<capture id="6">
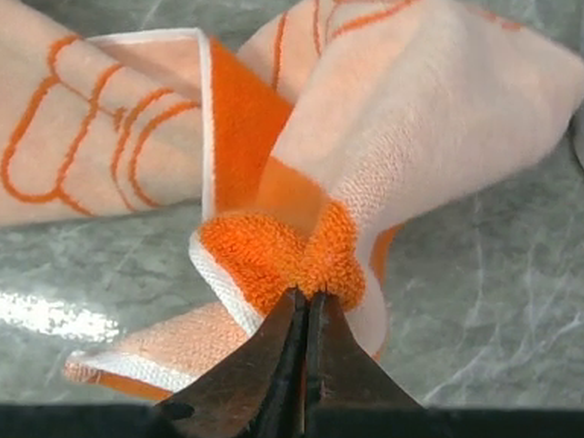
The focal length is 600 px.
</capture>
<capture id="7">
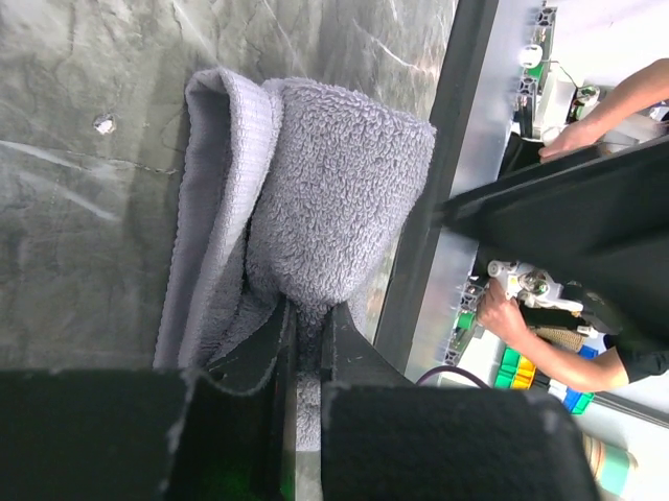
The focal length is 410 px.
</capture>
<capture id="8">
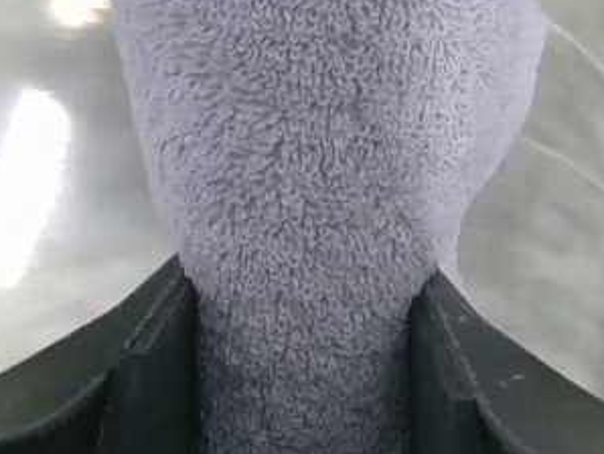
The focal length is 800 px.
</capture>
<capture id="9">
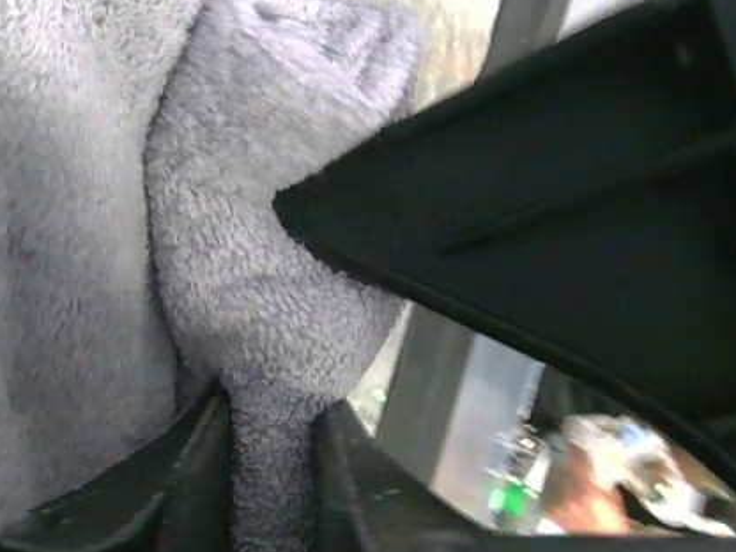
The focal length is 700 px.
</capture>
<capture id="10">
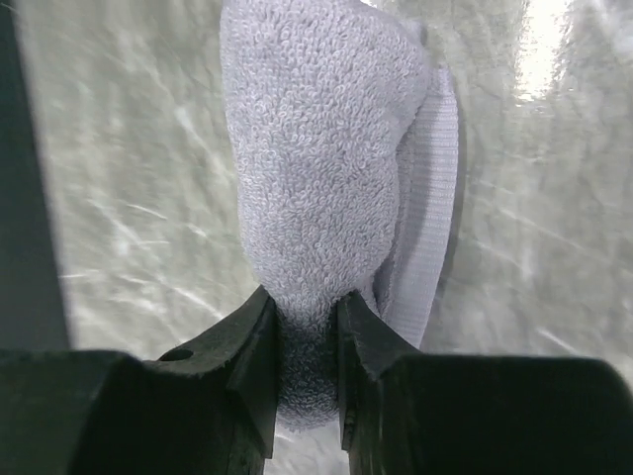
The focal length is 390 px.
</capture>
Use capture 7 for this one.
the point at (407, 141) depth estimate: 12.1 centimetres
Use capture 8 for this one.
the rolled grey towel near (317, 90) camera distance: 11.6 centimetres
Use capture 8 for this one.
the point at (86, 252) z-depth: 22.6 centimetres
